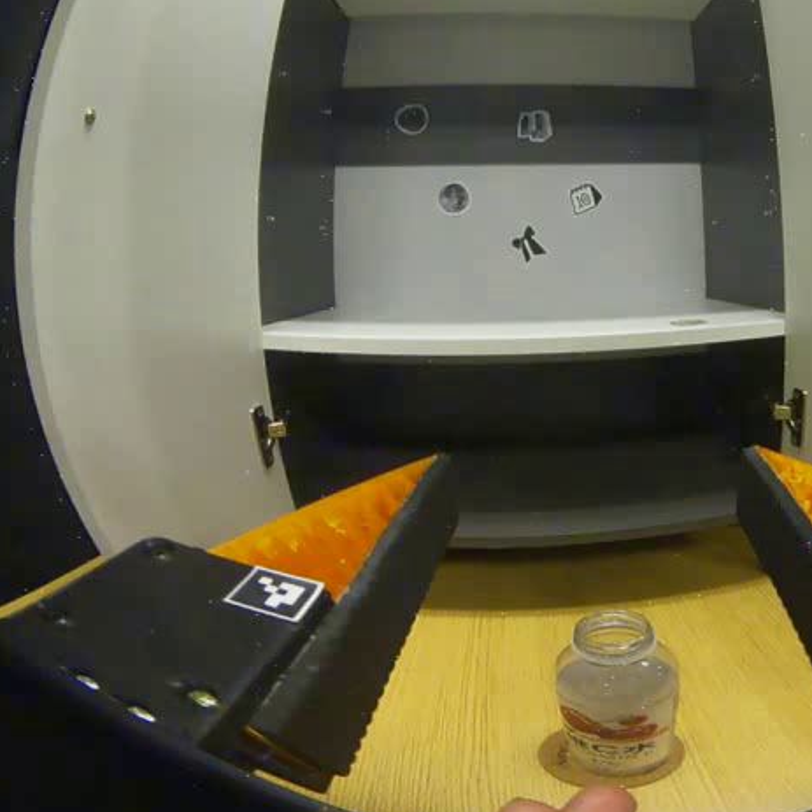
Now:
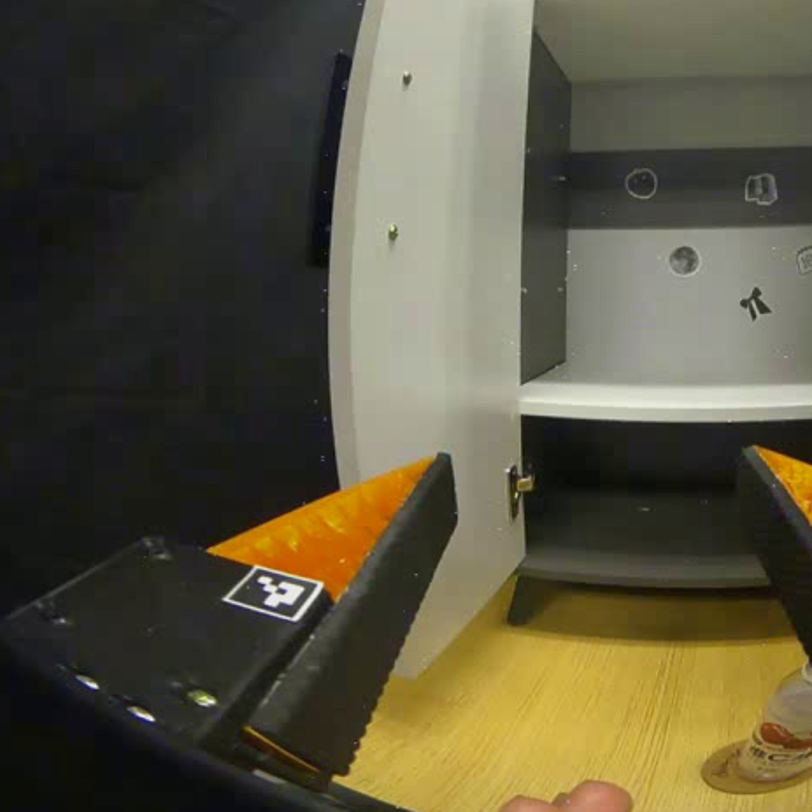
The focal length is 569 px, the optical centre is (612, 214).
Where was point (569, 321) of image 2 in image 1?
[336, 262]
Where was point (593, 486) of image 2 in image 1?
[373, 440]
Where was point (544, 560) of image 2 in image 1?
hidden
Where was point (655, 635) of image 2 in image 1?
[460, 600]
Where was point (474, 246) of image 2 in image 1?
[198, 156]
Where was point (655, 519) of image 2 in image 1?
hidden
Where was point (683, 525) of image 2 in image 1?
[468, 478]
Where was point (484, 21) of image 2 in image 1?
out of view
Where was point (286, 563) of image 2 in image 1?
on the gripper
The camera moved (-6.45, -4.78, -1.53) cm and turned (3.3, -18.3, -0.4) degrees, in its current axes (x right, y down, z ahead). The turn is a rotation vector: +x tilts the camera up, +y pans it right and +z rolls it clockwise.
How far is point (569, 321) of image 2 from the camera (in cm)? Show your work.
Same point in image 1: (336, 262)
Lens distortion: too large to triangulate
Depth ≈ 73.9 cm
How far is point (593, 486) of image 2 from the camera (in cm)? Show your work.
Same point in image 1: (373, 440)
Lens distortion: too large to triangulate
Depth ≈ 66.8 cm
